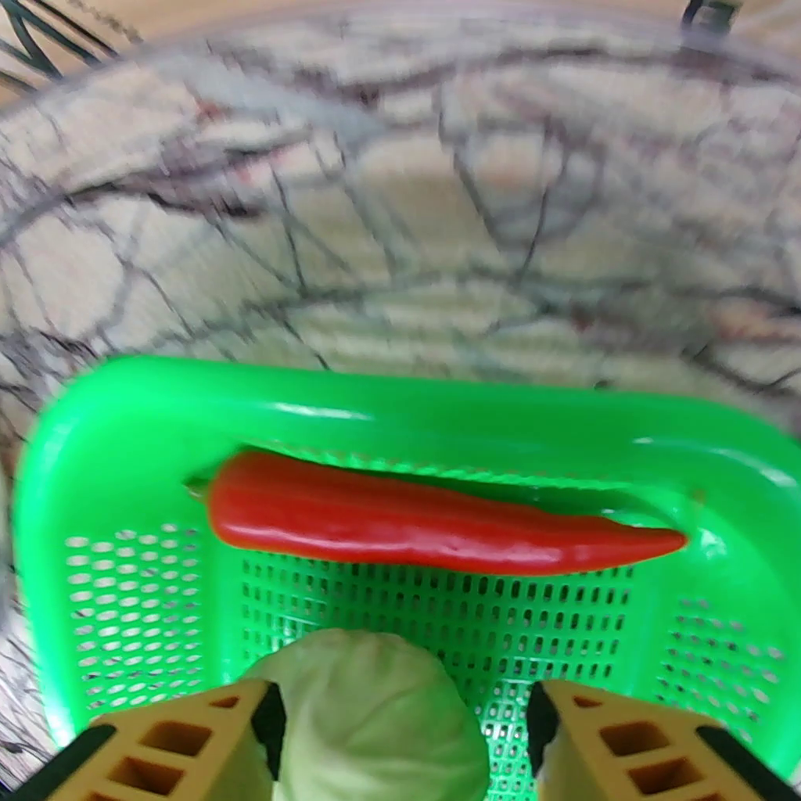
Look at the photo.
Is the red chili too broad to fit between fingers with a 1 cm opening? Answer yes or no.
yes
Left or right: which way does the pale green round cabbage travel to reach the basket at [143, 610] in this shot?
left
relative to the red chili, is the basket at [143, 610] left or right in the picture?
left
